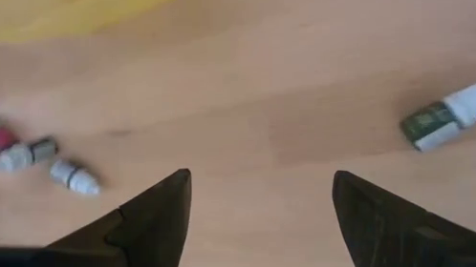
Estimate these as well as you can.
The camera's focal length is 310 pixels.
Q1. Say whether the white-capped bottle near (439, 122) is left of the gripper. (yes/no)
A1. no

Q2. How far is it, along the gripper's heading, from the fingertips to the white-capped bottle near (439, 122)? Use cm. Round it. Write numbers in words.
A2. six centimetres

